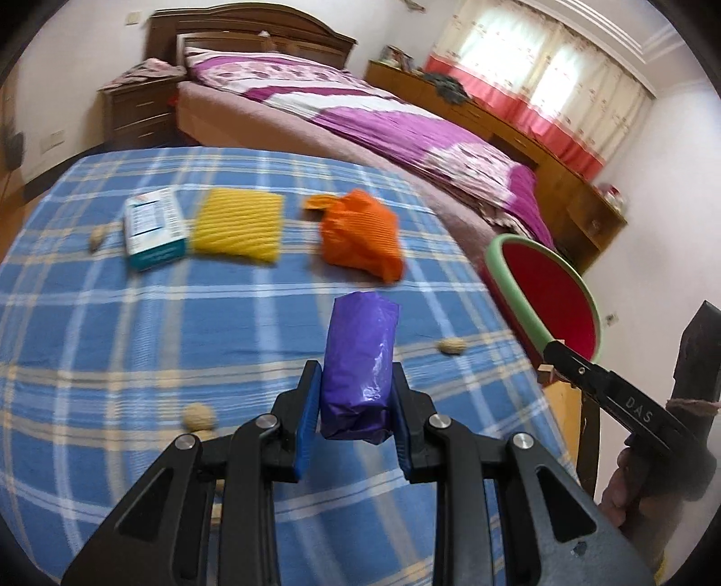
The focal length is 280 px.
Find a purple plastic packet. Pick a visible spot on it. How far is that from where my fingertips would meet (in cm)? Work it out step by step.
Where the fingertips would meet: at (356, 370), depth ≈ 13.1 cm
Purple plastic packet: at (360, 333), depth ≈ 12.1 cm
Ahead = object depth - fingertip depth = 12.1 - 13.1 = -1.0 cm
Right of the fingertips ≈ 0.2 cm
Down from the fingertips ≈ -1.9 cm
Distance = √(ahead² + right² + down²) = √((-1.0)² + 0.2² + (-1.9)²) = 2.2 cm
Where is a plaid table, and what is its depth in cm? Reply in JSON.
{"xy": [134, 338], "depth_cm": 13.7}
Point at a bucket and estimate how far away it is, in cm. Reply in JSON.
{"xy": [495, 261], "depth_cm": 30.7}
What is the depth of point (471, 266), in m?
0.328
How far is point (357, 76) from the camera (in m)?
2.543
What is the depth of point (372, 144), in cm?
77.5
